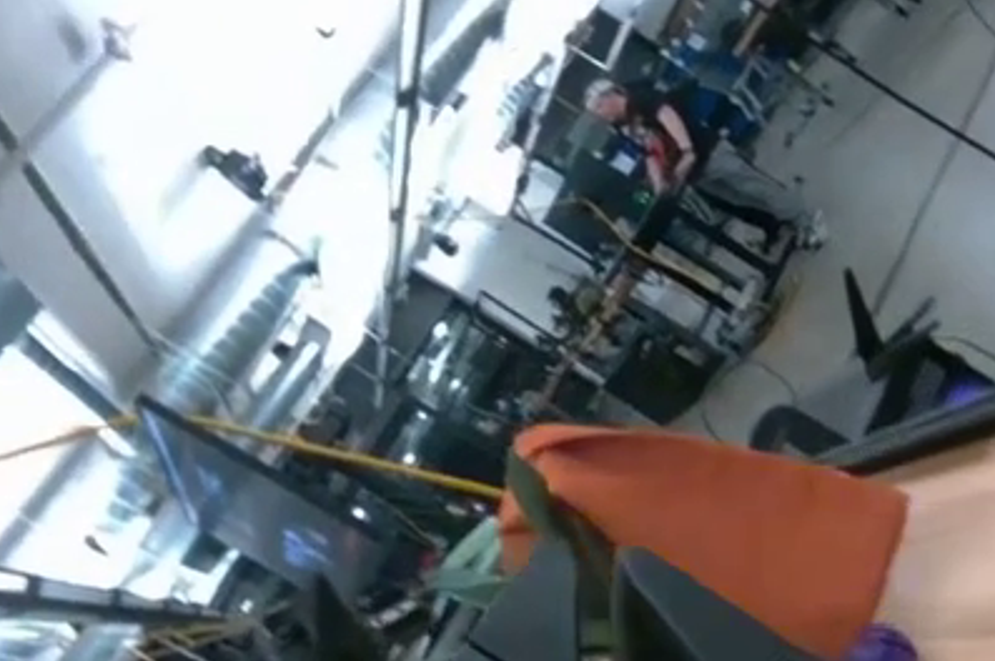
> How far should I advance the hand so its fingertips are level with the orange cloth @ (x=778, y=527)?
About 33.4 cm
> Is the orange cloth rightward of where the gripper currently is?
Yep
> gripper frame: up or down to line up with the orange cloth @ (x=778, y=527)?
Down
